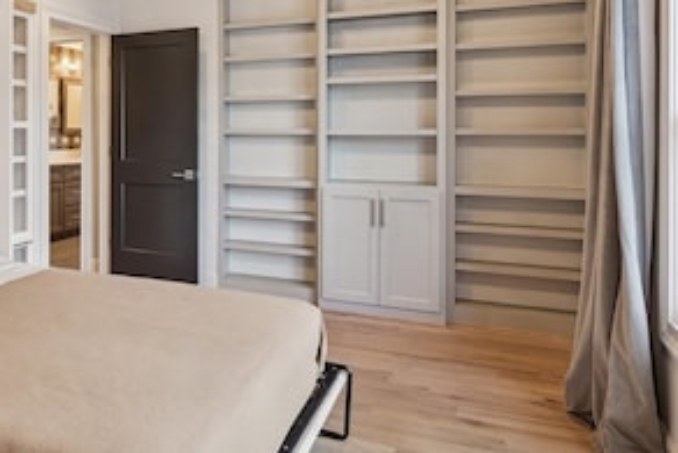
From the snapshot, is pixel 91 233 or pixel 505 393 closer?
pixel 505 393

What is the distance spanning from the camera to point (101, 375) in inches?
68.6

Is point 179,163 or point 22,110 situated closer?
point 22,110

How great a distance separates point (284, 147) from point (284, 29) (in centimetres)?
95

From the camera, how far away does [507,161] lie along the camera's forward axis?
14.8 ft

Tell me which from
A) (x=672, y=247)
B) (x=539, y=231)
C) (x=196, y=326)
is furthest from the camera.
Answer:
(x=539, y=231)

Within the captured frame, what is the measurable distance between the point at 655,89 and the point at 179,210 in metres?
3.29

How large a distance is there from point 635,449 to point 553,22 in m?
2.64

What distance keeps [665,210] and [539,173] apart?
1.73 metres

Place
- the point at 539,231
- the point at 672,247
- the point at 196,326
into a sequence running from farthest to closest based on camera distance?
the point at 539,231, the point at 672,247, the point at 196,326

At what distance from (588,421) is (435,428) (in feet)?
2.35

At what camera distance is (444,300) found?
4.52 meters

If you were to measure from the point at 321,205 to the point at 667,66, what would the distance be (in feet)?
7.97

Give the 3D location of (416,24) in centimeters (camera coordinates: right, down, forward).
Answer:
(53, -147, 443)

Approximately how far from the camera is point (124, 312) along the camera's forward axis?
2315mm

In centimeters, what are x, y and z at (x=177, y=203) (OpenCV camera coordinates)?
(-133, -19, 481)

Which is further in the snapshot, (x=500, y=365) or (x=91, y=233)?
(x=91, y=233)

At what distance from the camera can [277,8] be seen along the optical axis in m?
4.64

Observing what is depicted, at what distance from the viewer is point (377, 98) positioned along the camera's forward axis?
458 centimetres

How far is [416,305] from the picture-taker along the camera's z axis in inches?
179

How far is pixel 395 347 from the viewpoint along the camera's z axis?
13.3ft

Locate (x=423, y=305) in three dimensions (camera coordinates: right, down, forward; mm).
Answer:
(512, 498, 4543)

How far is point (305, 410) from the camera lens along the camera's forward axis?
2458 mm
